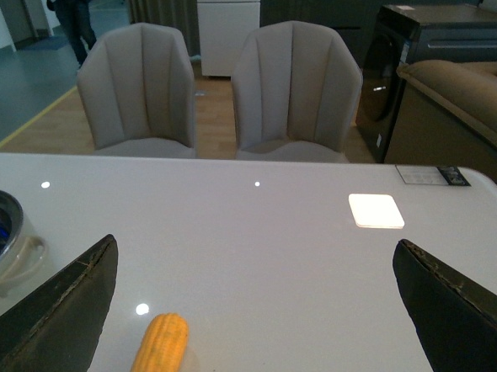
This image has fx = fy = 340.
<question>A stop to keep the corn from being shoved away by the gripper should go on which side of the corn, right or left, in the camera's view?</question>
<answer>Left.</answer>
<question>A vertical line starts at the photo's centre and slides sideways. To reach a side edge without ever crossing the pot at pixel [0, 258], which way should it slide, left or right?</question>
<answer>Right.</answer>
